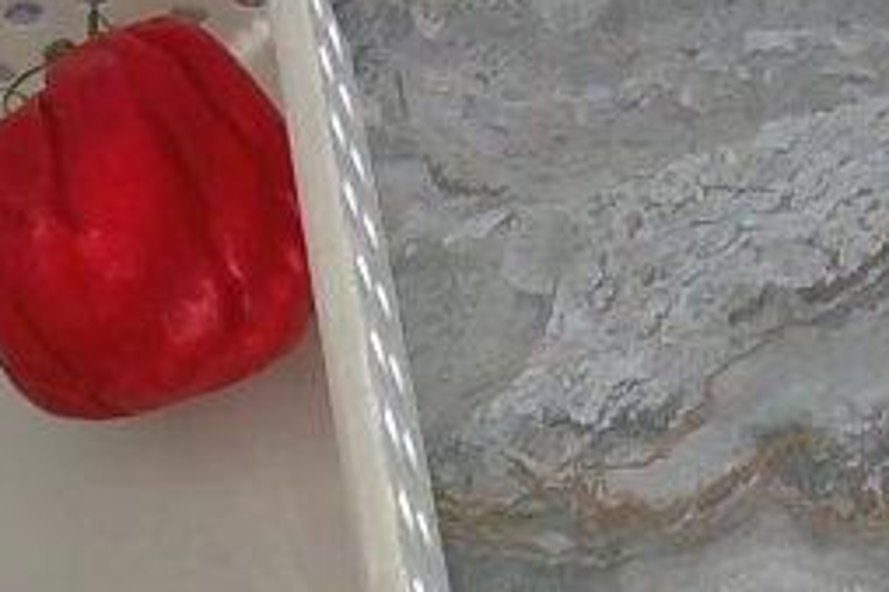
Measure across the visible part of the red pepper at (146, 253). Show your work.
Actual span ≈ 6.2 cm
Edge pixels: (44, 74), (223, 388)
Apparent span = √((223 - 44)² + (388 - 74)²) = 361 px
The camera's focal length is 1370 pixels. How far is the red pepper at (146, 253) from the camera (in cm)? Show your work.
Depth = focal length × actual span / apparent span = 1370 × 6.2 / 361 = 23.5 cm
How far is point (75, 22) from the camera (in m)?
0.28
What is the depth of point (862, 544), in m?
0.25
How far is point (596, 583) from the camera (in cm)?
25.5
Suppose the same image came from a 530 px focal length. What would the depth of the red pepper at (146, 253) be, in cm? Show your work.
Depth = focal length × actual span / apparent span = 530 × 6.2 / 361 = 9.1 cm
